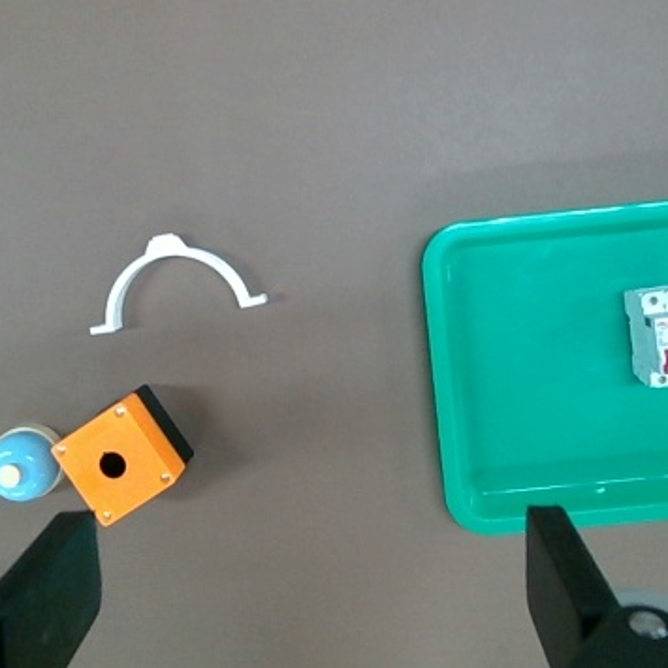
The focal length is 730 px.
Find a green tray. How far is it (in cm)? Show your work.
Location: (550, 422)
Edges: (623, 206), (655, 519)
Span in pixels = sqrt((655 - 623)^2 + (519 - 206)^2) = 315 px
True span: about 26.4 cm
Distance = focal length * true span / span in pixels = 730 * 26.4 / 315 = 61.2 cm
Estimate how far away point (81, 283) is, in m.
0.63
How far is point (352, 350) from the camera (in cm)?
63.1
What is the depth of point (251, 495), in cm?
64.4
